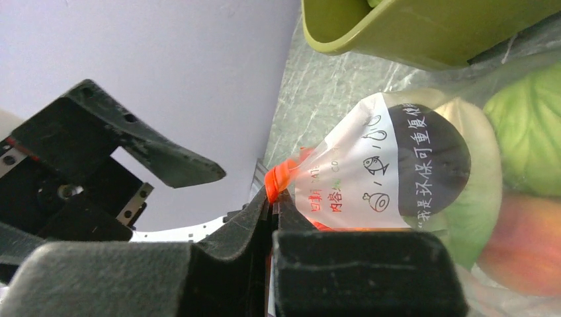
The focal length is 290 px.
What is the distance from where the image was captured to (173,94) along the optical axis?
0.649 meters

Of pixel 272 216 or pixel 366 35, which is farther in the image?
pixel 366 35

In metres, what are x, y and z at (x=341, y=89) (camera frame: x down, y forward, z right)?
(-0.119, 0.506, 0.099)

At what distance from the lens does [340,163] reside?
146 millimetres

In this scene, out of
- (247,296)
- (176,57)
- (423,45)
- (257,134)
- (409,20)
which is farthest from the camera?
(257,134)

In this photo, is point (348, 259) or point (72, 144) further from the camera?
point (72, 144)

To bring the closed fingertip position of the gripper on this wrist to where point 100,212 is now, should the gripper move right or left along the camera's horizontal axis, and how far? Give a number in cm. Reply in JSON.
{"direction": "left", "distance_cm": 12.6}

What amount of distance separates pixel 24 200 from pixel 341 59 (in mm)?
476

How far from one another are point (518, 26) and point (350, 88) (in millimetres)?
258

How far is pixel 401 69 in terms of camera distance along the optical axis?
39.3 centimetres

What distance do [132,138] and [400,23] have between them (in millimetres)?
214

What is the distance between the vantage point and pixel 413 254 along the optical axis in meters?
0.033

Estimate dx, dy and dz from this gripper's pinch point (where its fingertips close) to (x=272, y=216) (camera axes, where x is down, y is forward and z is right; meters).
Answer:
(0.004, -0.041, 0.001)

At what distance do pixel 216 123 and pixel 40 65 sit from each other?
35.2 centimetres

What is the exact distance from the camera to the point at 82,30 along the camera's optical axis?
54.5 cm

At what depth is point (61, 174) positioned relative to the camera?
188 millimetres

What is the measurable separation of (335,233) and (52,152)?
0.219m

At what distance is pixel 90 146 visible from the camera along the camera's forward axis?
20.1 cm

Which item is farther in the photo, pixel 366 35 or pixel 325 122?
pixel 325 122

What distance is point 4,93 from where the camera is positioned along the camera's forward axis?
0.523m

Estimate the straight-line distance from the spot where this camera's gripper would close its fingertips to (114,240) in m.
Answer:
0.137

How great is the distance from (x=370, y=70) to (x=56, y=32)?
0.575 meters

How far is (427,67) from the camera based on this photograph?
310 millimetres

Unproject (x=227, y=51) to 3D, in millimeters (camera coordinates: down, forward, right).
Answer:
(-248, 669, -137)

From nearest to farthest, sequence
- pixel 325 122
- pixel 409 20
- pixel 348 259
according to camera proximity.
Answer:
pixel 348 259 < pixel 409 20 < pixel 325 122

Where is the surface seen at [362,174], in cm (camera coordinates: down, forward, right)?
(0.9, 14.7, 4.0)

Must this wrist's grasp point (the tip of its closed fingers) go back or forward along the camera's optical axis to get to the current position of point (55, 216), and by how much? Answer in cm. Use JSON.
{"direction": "forward", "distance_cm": 3.5}
